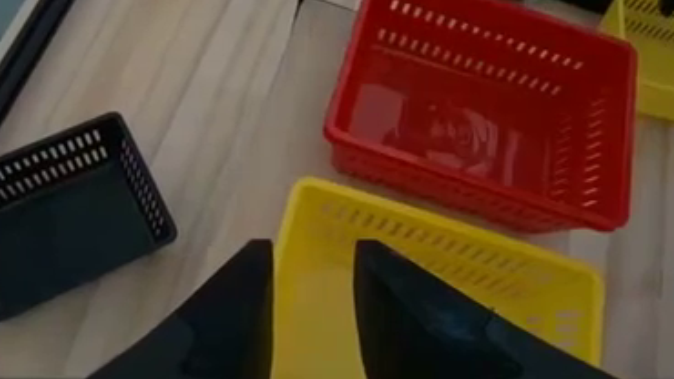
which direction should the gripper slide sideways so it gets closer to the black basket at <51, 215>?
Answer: left
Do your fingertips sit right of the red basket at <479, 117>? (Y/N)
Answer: N
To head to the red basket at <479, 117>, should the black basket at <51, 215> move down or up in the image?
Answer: up
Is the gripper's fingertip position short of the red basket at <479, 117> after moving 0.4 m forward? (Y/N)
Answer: N
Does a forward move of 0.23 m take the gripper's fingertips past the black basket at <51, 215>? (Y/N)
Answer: N
